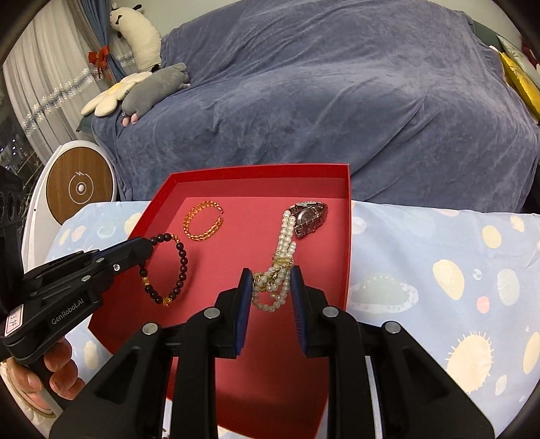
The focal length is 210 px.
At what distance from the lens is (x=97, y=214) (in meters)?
0.367

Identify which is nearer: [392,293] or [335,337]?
[335,337]

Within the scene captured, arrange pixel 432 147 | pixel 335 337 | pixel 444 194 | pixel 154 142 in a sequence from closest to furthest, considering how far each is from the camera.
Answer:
pixel 335 337 < pixel 432 147 < pixel 444 194 < pixel 154 142

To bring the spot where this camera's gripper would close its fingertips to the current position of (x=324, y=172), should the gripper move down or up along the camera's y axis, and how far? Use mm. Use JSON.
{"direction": "up", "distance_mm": 86}

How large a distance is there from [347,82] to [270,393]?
712 millimetres

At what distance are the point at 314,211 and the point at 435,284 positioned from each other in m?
0.147

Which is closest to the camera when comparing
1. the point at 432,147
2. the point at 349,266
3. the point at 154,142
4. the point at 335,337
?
the point at 335,337

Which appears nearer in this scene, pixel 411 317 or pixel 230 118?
pixel 411 317

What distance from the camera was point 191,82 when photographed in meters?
0.975

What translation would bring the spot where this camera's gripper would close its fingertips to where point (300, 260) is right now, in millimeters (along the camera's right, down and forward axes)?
(29, 3, 68)

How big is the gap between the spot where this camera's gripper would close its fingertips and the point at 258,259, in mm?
81

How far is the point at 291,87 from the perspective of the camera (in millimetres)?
554

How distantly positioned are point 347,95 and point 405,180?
0.318 metres

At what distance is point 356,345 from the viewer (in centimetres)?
5.8

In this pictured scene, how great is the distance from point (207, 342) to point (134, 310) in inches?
8.00

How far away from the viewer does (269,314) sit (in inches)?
6.69

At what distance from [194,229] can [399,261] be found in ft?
0.786

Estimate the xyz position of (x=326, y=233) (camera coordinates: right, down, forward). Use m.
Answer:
(0.058, 0.014, 0.207)

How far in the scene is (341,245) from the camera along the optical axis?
193 millimetres

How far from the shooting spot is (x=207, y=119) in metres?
0.668

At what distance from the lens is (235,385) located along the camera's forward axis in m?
0.132

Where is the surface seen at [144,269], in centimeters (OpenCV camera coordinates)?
(-10.4, 4.1, 14.5)

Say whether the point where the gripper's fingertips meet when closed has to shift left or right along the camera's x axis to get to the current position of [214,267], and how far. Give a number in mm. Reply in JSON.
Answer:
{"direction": "left", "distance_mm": 62}

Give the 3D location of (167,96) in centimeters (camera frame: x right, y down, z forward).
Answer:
(-55.8, -66.9, 88.4)

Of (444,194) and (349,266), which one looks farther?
(444,194)

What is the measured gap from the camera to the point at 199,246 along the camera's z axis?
239mm

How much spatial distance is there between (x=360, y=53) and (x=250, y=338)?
1.007 metres
